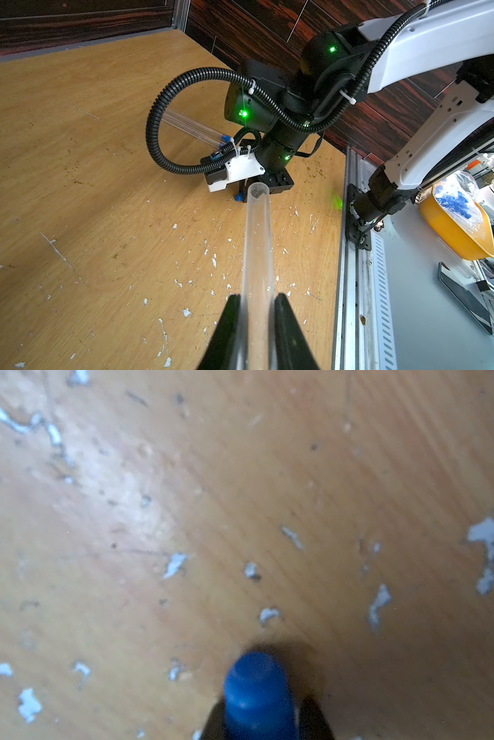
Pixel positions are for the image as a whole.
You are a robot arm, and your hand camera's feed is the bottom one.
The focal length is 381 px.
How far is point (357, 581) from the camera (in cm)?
7.7
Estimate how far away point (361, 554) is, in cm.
7.5
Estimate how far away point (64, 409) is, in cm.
6.7
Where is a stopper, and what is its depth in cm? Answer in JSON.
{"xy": [261, 715], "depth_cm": 7.9}
